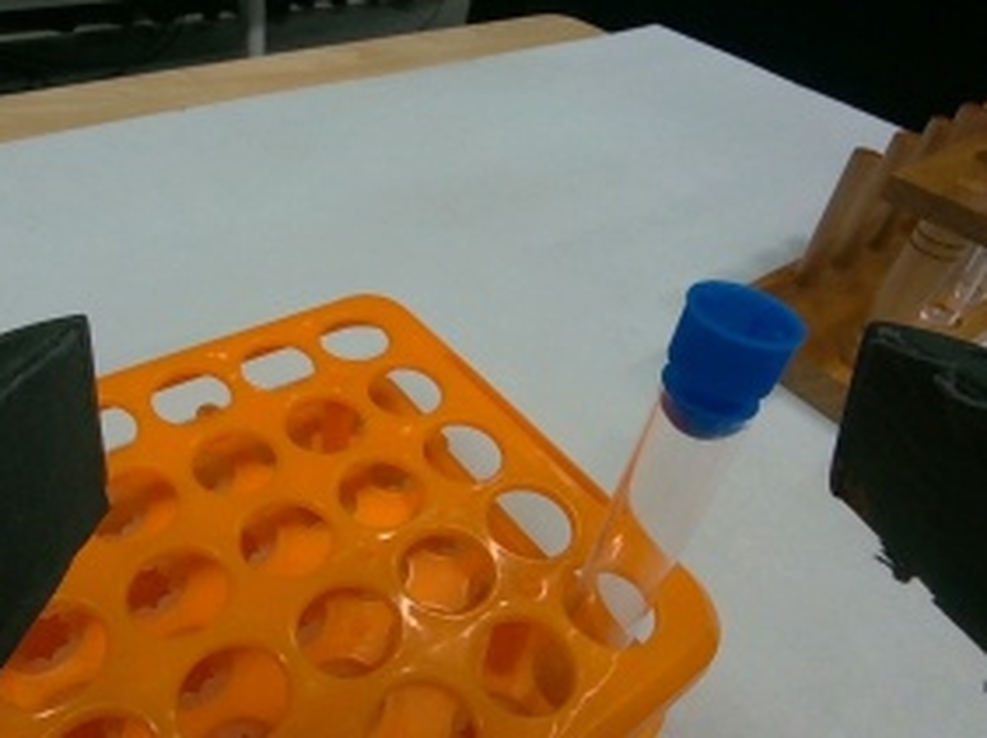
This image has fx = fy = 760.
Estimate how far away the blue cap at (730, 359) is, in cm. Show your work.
Physical size ≈ 2.3 cm
Endpoints: (705, 435), (754, 289)
Apparent size = √((754 − 705)² + (435 − 289)²) = 154 px
Distance from the camera = focal length × physical size / apparent size = 760 × 2.3 / 154 = 11.4 cm
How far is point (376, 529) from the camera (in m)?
0.15
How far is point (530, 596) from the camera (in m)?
0.15
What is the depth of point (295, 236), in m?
0.32
